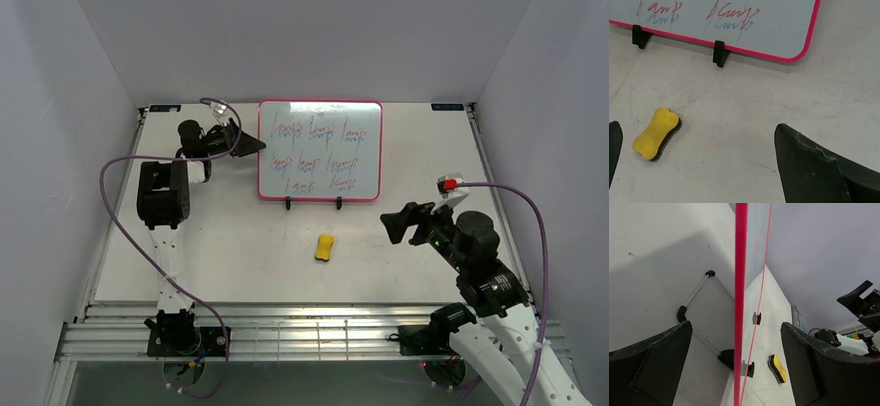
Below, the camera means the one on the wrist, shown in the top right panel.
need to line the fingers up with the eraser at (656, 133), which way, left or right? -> Left.
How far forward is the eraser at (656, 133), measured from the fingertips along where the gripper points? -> 12 cm.
